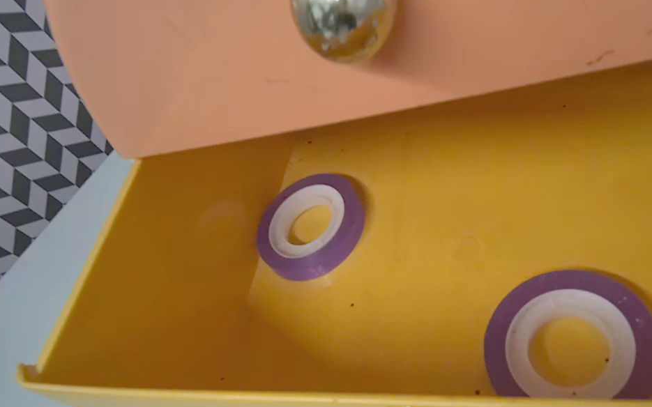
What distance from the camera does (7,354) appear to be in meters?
0.43

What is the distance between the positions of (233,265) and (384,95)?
0.13 meters

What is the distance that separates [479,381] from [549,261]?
0.05 metres

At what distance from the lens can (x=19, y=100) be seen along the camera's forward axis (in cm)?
55.0

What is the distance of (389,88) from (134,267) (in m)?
0.12

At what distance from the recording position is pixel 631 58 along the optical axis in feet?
0.34

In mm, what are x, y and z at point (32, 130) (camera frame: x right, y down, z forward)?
(-322, -70, 565)

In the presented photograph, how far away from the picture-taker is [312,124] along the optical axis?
0.13 meters

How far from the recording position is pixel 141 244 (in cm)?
18.3

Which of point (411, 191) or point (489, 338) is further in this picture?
point (411, 191)

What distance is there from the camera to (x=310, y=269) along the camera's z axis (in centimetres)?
21.2

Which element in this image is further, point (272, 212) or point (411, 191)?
point (272, 212)

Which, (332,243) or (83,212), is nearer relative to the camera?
(332,243)

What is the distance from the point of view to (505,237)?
0.18 m

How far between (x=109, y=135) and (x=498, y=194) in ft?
0.48

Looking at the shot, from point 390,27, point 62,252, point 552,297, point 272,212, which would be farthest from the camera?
point 62,252

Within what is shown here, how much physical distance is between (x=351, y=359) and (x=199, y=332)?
66mm

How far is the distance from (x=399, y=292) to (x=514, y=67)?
4.10 inches

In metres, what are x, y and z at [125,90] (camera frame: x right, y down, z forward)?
(-0.055, -0.028, 0.142)

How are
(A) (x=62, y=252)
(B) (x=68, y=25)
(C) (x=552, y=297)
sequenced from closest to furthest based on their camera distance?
(B) (x=68, y=25)
(C) (x=552, y=297)
(A) (x=62, y=252)

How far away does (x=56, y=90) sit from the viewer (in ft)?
1.88

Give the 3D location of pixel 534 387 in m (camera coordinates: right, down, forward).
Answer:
(0.070, 0.057, 0.145)

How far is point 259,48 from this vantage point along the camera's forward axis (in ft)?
0.40
